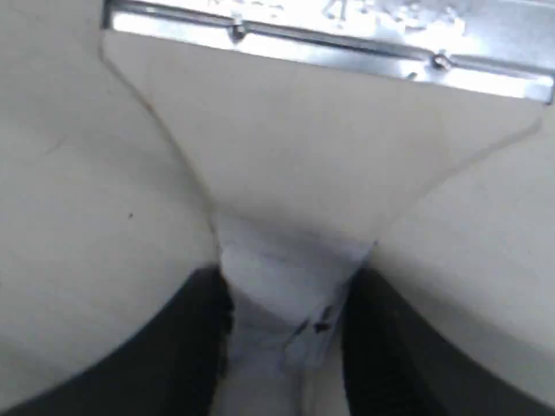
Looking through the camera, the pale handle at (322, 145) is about 105mm away.
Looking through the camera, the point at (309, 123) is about 104mm away.
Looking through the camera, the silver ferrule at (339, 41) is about 101mm away.
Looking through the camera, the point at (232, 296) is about 101mm away.
